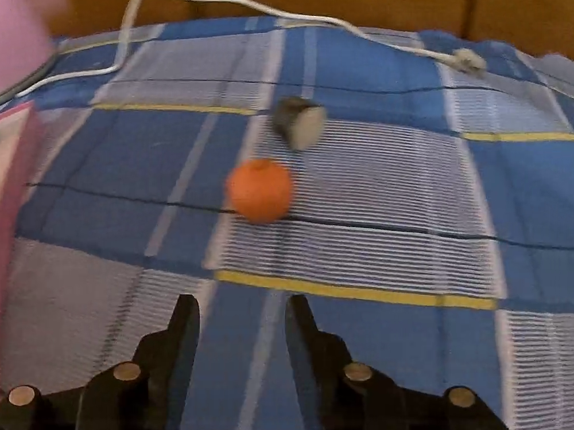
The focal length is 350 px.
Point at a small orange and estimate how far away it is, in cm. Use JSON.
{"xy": [260, 186], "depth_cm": 19.7}
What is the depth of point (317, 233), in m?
0.21
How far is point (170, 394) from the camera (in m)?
0.07
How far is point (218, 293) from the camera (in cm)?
19.0
